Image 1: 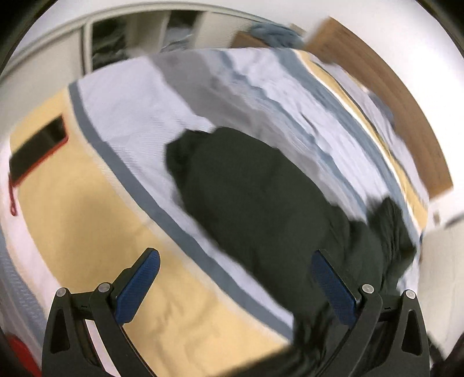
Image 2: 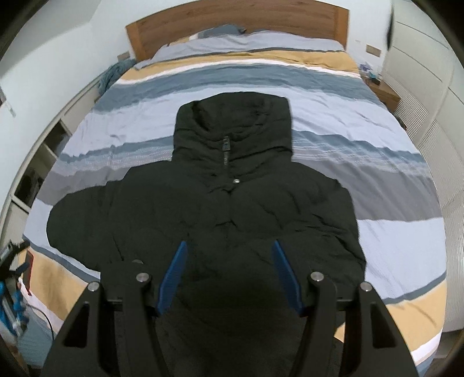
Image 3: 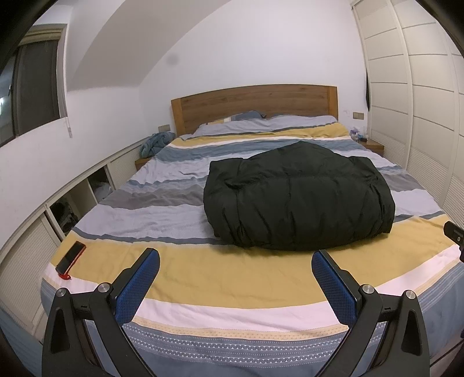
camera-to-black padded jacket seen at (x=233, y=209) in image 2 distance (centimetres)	31.3
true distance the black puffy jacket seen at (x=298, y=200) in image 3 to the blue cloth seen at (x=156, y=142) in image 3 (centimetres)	169.3
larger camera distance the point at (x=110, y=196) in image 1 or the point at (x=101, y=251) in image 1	point at (x=110, y=196) in image 1
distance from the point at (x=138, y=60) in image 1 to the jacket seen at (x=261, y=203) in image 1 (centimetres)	42.4
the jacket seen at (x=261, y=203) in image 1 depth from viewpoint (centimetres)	23.7
